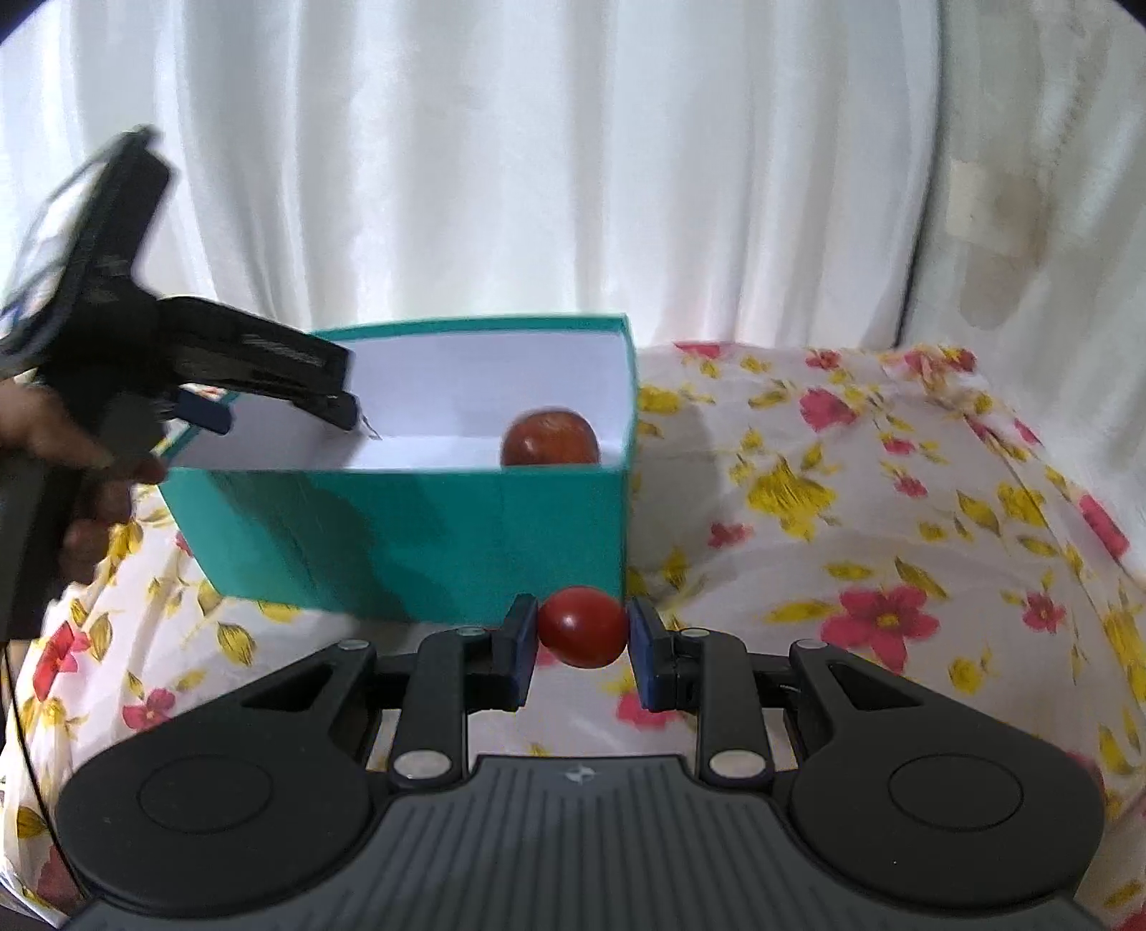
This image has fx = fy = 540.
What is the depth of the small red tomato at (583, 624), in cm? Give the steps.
True size ≈ 2.0 cm
Edges: (583, 586), (583, 667)
Size in the image = 667 - 586 = 81 px
Depth = focal length × true size / size in the image = 540 × 2.0 / 81 = 13.3 cm
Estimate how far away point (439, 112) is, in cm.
40.9
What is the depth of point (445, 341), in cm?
40.4
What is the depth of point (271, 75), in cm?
34.3
